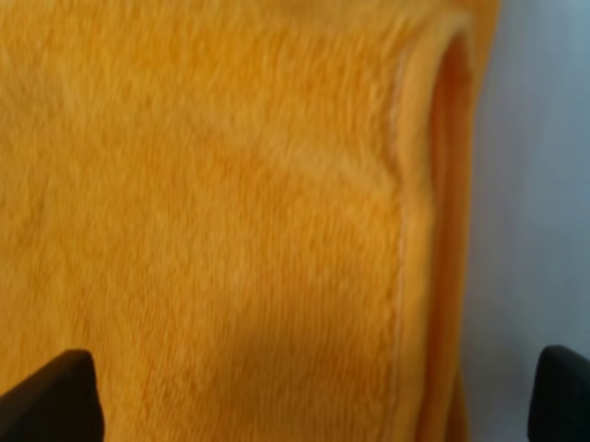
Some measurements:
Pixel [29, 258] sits 19.4 centimetres from the camera.
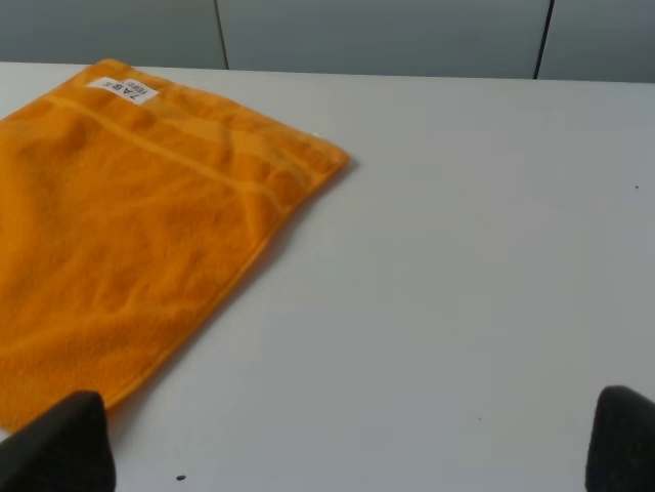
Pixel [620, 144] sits 57.3 centimetres from the camera.
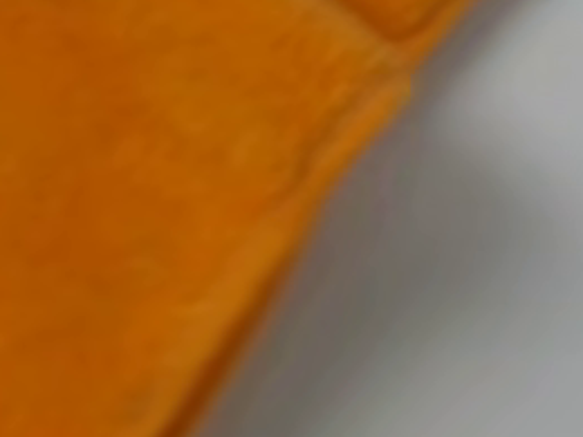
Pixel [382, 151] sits 25.7 centimetres from the camera.
